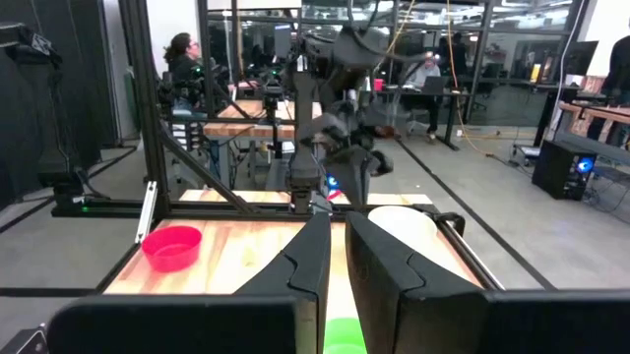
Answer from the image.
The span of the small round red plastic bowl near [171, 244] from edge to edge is 121 mm.
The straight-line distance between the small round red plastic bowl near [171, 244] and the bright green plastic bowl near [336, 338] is 427 mm.
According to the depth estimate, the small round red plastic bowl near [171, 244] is 718 mm from the camera.
